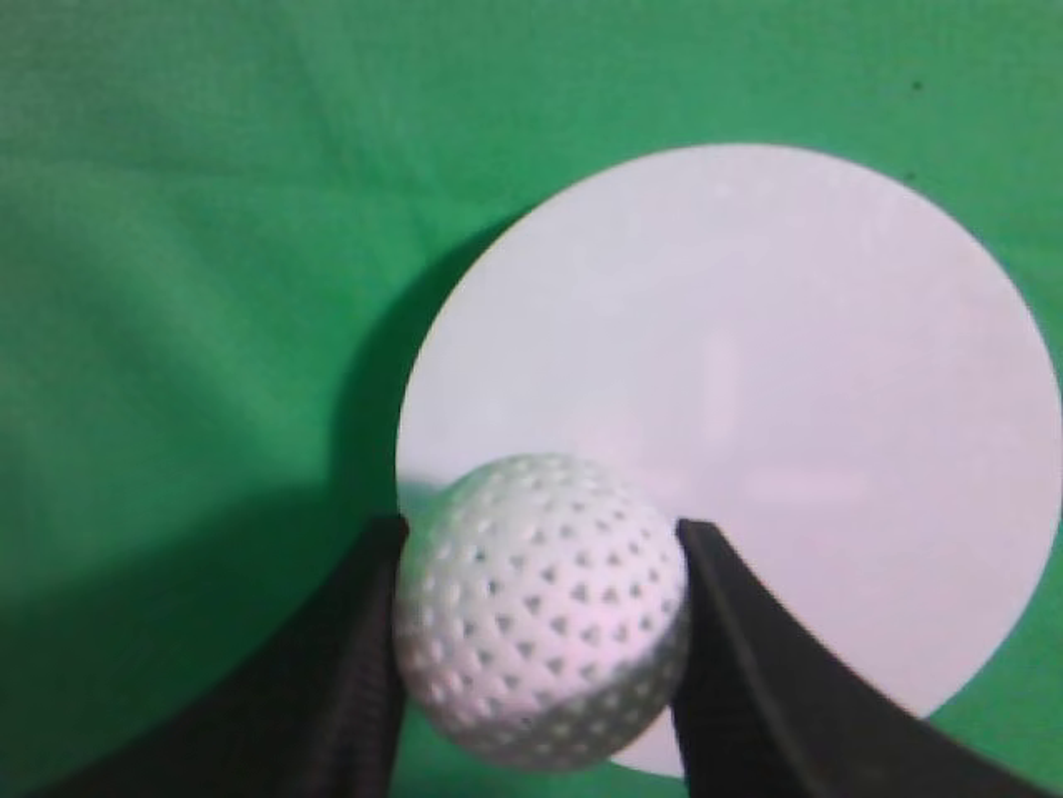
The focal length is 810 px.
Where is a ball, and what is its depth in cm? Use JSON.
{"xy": [543, 610], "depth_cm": 9.2}
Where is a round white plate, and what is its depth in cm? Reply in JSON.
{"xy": [781, 401], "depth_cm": 15.4}
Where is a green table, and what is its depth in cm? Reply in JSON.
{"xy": [168, 333], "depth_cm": 19.2}
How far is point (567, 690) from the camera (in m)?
0.091
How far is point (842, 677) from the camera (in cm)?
8.0
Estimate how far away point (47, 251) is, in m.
0.196
